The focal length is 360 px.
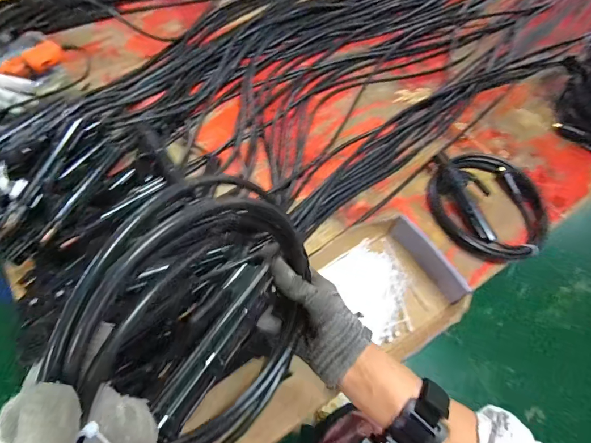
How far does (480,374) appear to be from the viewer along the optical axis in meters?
1.271

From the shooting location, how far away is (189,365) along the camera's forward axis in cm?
27.9

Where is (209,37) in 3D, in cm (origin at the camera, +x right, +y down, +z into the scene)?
(-21.5, -46.2, 91.0)

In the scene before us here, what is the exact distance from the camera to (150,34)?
0.932 metres

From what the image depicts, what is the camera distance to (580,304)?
1442mm

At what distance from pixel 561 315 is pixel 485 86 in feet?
3.408

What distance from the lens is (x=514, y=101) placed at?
2.792 ft

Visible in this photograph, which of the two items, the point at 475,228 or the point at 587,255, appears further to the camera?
the point at 587,255

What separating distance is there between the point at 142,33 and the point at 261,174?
21.73 inches

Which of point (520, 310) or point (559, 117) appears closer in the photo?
point (559, 117)

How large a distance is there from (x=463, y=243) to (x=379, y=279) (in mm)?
185

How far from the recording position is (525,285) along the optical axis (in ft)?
4.833

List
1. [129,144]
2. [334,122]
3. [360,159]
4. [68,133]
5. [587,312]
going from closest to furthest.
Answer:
1. [68,133]
2. [129,144]
3. [360,159]
4. [334,122]
5. [587,312]

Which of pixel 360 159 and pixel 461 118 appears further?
pixel 461 118

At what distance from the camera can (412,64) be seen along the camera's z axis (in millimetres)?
889

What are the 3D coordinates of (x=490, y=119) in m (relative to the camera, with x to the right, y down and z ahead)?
(0.444, -0.232, 0.825)

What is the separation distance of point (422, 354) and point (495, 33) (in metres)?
1.054

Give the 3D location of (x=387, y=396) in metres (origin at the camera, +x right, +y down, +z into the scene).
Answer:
(0.077, 0.148, 0.305)

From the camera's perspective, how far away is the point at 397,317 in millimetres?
584

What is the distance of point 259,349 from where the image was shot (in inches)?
13.53

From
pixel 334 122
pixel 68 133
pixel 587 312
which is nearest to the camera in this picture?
pixel 68 133

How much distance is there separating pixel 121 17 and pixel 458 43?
0.857m

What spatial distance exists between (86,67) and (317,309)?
2.589 ft
